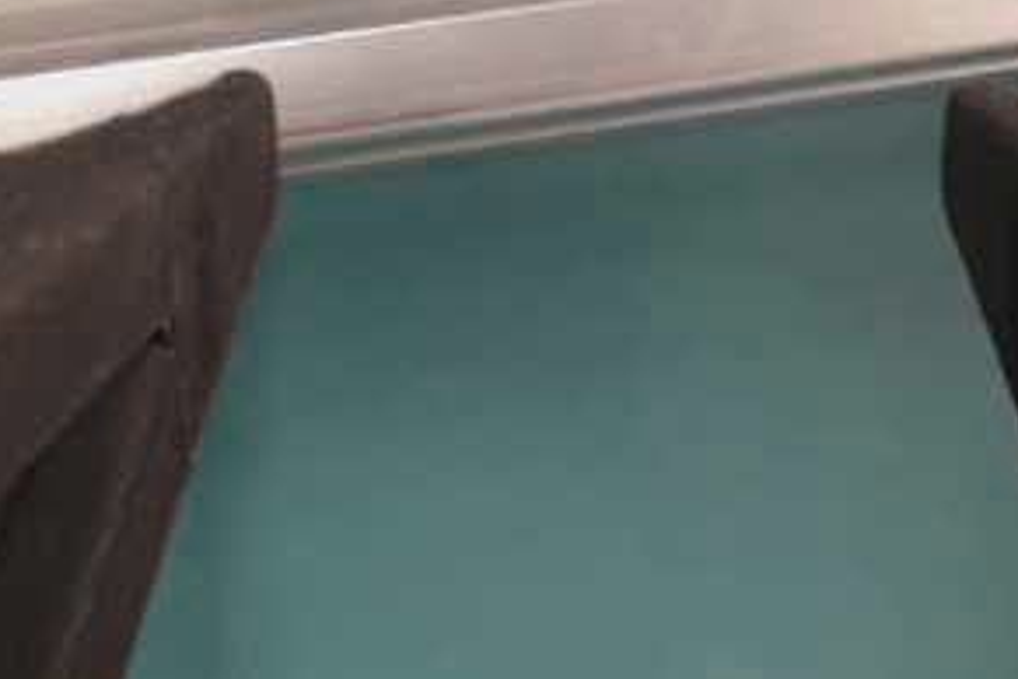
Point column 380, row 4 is 1 inch above the table.
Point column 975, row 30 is 1 inch above the table.
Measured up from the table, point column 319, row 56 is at 1 inch.
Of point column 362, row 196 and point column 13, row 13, point column 362, row 196 is lower.
